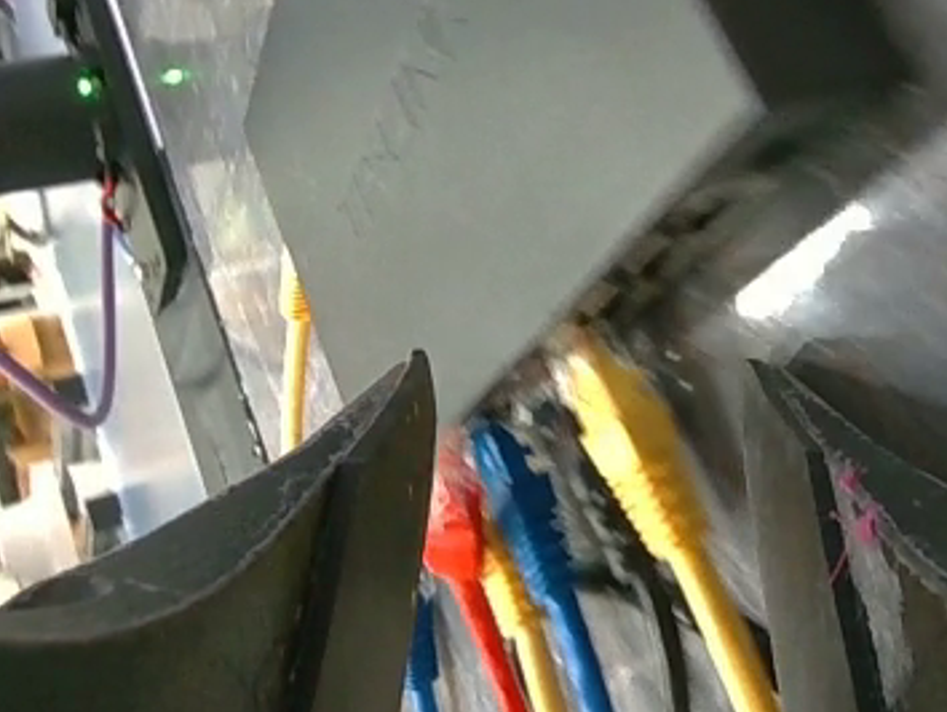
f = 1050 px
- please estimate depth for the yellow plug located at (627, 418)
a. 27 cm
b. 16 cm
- b. 16 cm
